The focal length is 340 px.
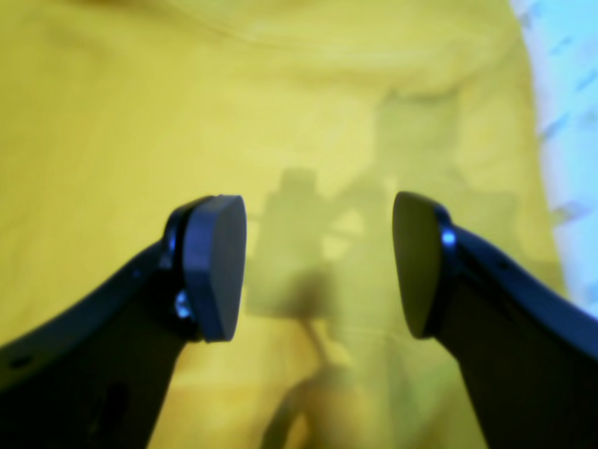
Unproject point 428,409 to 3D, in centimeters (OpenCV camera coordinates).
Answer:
(6.4, 9.0, 16.3)

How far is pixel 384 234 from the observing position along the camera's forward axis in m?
0.170

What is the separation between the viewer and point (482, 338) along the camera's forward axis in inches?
2.79

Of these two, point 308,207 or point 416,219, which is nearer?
point 416,219

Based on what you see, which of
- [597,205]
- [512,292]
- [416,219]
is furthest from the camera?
[597,205]

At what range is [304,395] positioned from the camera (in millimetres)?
169

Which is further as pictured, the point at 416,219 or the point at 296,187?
the point at 296,187

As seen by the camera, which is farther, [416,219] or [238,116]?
[238,116]

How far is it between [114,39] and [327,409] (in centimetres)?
22.3

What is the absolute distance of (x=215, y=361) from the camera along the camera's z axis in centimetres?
17.3

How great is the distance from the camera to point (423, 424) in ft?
0.535

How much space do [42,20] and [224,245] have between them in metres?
0.194

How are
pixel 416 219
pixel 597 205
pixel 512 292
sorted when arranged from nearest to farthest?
pixel 512 292 < pixel 416 219 < pixel 597 205

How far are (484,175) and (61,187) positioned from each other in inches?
8.57

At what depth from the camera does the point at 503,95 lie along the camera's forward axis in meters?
0.166

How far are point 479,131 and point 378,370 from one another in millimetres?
129

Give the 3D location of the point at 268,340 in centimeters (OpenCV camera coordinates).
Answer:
(-1.5, 5.8, 17.2)

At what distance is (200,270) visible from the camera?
0.081m

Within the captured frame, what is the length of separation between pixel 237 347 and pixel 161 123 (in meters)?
0.123

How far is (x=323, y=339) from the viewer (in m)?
0.170

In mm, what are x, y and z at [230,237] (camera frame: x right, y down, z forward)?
(-19, 4, 99)

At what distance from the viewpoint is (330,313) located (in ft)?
0.560

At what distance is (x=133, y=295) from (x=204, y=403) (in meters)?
0.125
